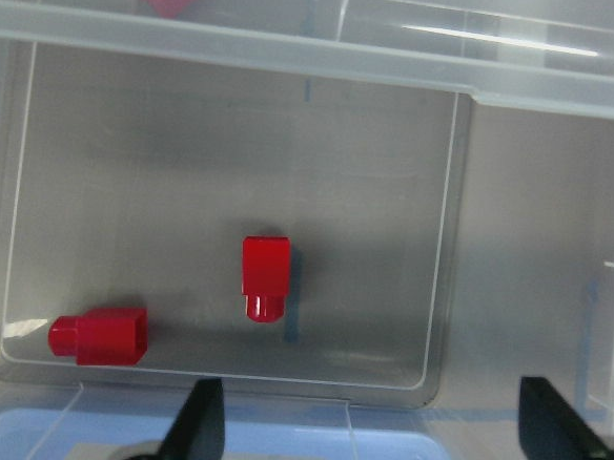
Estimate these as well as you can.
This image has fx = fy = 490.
How far left or right should I steer the arm to line up with the red block @ 107,336? Roughly is fine. Tell me briefly. -> 17 cm to the left, roughly.
How deep is the red block @ 107,336 relative to the fingertips, in the gripper's pointing direction? Roughly is fine. Tell me briefly. -> About 17 cm, forward only.
